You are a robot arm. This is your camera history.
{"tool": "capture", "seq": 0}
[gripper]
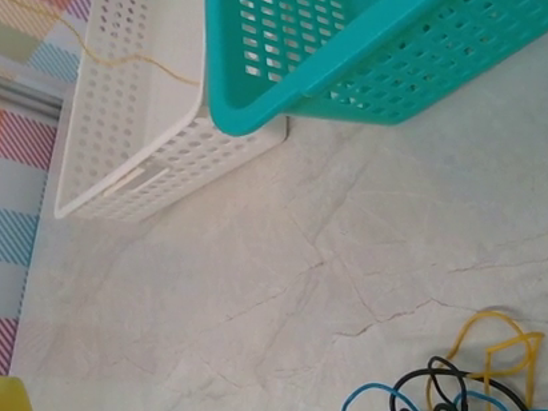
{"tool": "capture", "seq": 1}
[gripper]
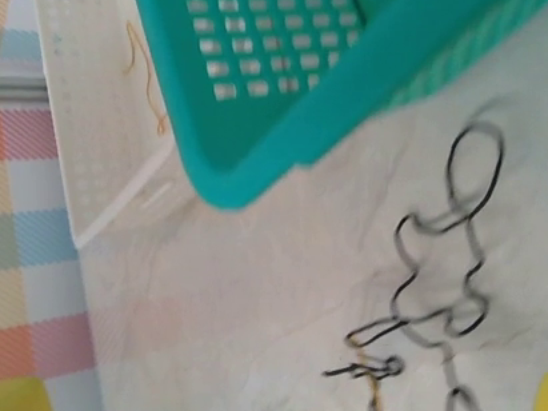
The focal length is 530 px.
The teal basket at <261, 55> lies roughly 15.6 centimeters from the fingertips.
